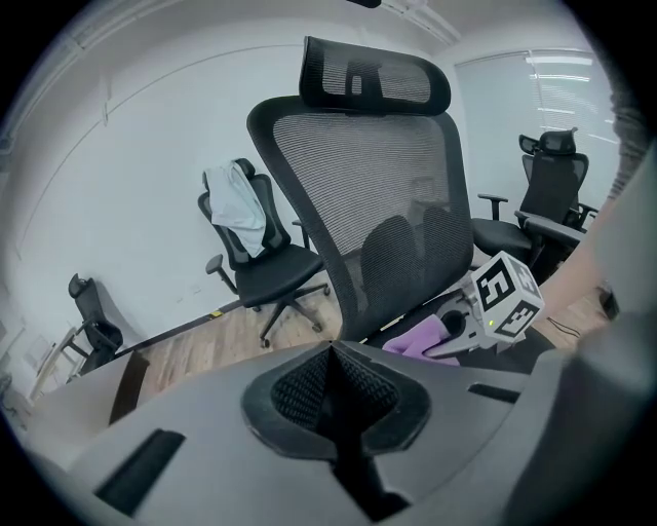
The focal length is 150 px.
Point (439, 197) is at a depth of 30.9 cm.
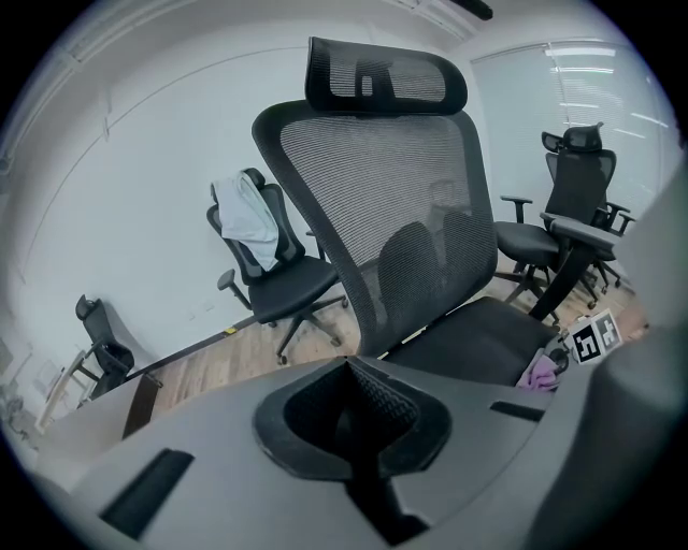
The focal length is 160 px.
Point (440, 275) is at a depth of 32.2 cm.
